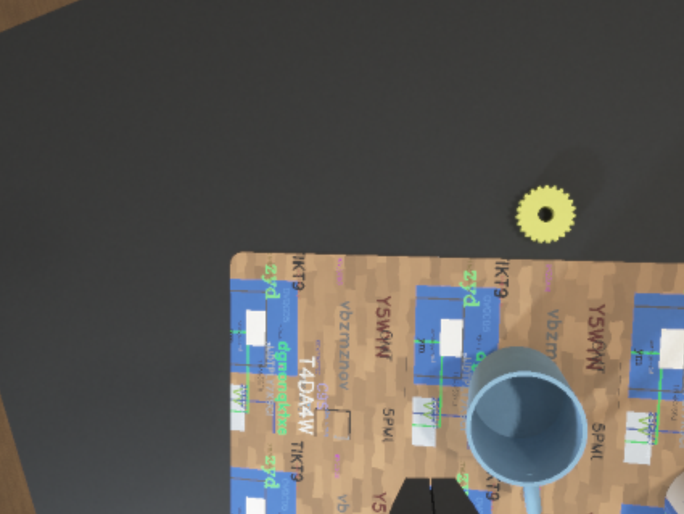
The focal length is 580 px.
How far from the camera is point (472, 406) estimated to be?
1.225ft

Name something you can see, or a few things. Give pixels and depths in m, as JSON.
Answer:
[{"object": "mug", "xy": [523, 421], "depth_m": 0.450}, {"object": "gear", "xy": [557, 210], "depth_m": 0.430}]

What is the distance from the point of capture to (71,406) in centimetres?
55.1

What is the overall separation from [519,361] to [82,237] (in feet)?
1.296

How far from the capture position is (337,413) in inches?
19.29

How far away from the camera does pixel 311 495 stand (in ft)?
1.632

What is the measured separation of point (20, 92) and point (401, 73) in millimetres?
345

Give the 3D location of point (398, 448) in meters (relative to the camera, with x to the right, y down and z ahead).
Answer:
(0.048, 0.161, 0.478)

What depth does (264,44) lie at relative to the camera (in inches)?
19.55

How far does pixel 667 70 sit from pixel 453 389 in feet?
0.948

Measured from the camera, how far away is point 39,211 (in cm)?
55.1

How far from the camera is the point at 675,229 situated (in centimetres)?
42.6

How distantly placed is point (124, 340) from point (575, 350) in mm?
390

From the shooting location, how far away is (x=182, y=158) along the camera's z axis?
20.35 inches

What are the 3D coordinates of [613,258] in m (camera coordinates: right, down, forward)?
(0.209, 0.002, 0.436)
